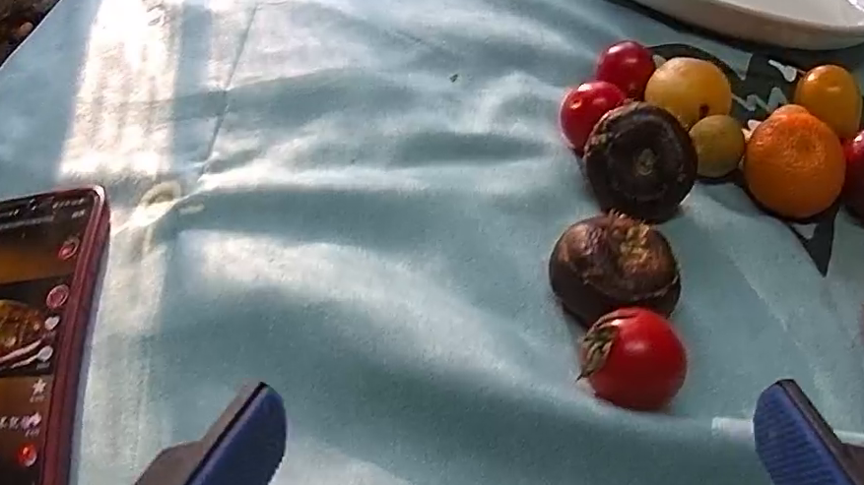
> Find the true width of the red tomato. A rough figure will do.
0.03 m
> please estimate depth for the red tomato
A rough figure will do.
0.16 m
